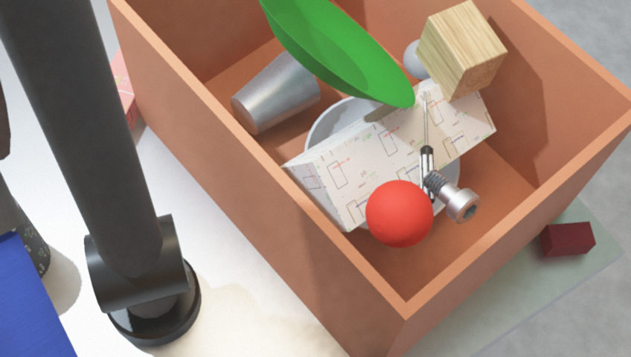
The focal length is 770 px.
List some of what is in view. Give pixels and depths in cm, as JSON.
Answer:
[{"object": "cup", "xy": [275, 94], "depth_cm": 84.8}, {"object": "plate", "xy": [338, 50], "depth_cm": 77.3}, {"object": "screwdriver", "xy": [426, 153], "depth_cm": 73.3}, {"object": "block", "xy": [567, 239], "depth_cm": 82.4}]

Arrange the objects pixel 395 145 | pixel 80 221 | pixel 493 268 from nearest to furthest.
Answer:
pixel 395 145, pixel 493 268, pixel 80 221

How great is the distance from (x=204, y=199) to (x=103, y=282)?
0.710ft

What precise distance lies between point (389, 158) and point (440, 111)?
0.079 m

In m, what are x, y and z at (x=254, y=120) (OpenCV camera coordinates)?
(-0.067, -0.064, 0.844)

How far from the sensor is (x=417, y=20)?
866 mm

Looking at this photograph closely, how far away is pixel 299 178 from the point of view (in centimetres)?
72.2

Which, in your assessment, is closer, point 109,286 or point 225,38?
point 109,286

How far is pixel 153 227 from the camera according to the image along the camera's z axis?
2.096 feet

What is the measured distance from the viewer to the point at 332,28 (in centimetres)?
79.7

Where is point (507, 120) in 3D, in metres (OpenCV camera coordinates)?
(0.210, -0.064, 0.843)

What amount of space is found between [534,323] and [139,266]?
4.032 ft

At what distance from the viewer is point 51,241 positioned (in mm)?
828

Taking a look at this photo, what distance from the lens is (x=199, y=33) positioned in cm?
83.9

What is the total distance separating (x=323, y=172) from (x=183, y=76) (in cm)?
14.9

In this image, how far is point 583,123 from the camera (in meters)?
0.746

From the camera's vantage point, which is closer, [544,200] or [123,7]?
[544,200]

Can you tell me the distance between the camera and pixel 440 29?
2.361 ft
